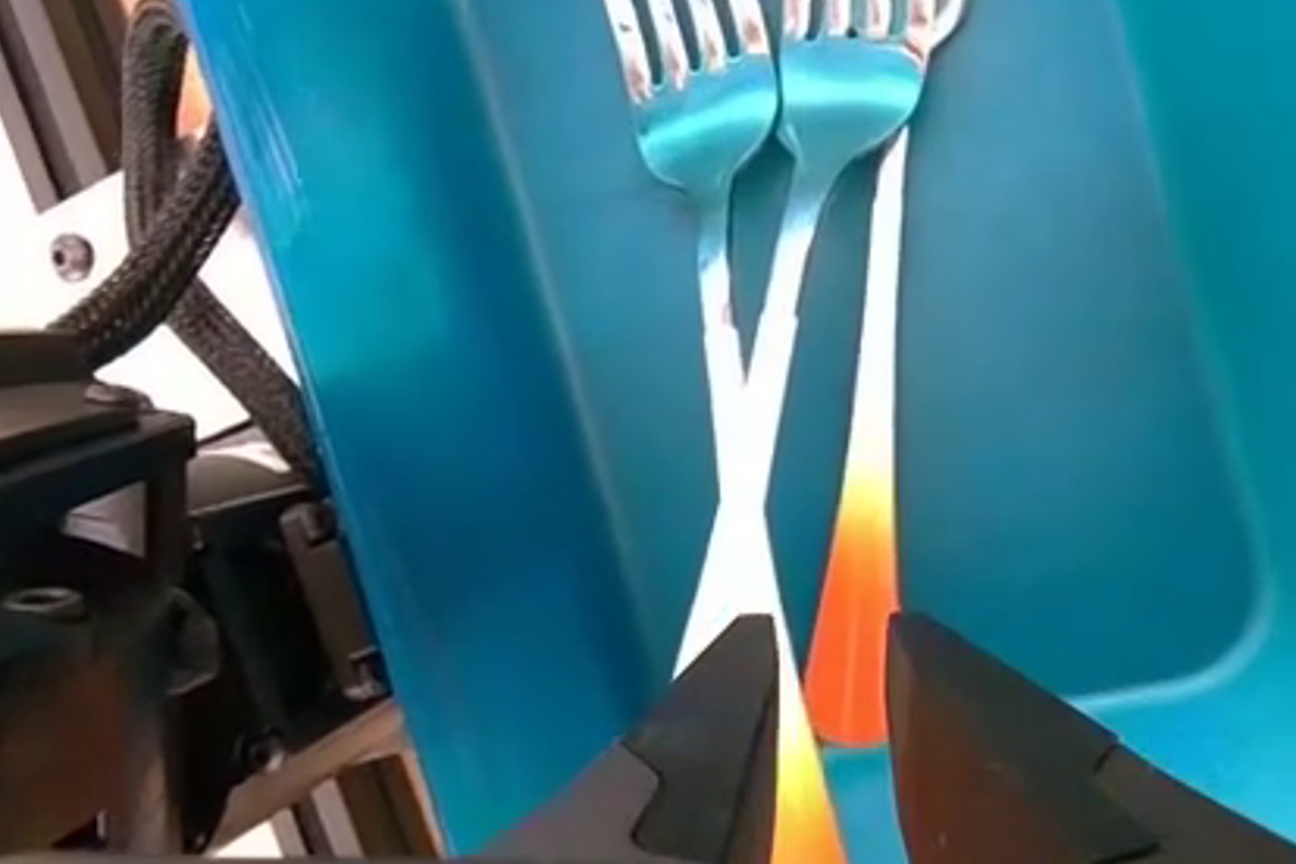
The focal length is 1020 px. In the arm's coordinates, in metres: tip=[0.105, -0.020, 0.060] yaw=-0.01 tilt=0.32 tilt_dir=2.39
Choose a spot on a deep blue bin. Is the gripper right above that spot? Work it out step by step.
Deep blue bin: at (1194, 439)
Spot straight below the gripper: (888, 529)
Error right in the image ≈ 0.050 m
Error up in the image ≈ 0.017 m
Image right, in the arm's axes = (cos(yaw), sin(yaw)) = (cos(-0.01), sin(-0.01)) = (1.000, -0.010)
Image up, in the arm's axes = (-sin(yaw), cos(yaw)) = (0.010, 1.000)
Move = error right × image right + error up × image up = 0.050 × (1.000, -0.010) + 0.017 × (0.010, 1.000) = (0.050, 0.017) m
New position = tip + move = (0.105, -0.020) + (0.050, 0.017) = (0.155, -0.003) m
Length of the move = √(0.050² + 0.017²) = 0.053 m
Lined up (within 0.02 m)? 0.053 ≥ 0.02, so no
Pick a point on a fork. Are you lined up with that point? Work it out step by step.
Fork: at (840, 580)
Spot straight below the gripper: (888, 529)
Error right in the image ≈ -0.008 m
Error up in the image ≈ -0.009 m
Image right, in the arm's axes = (cos(yaw), sin(yaw)) = (cos(-0.01), sin(-0.01)) = (1.000, -0.010)
Image up, in the arm's axes = (-sin(yaw), cos(yaw)) = (0.010, 1.000)
Move = error right × image right + error up × image up = -0.008 × (1.000, -0.010) + (-0.009) × (0.010, 1.000) = (-0.008, -0.009) m
New position = tip + move = (0.105, -0.020) + (-0.008, -0.009) = (0.097, -0.029) m
Length of the move = √((-0.008)² + (-0.009)²) = 0.012 m
Lined up (within 0.02 m)? 0.012 < 0.02, so yes
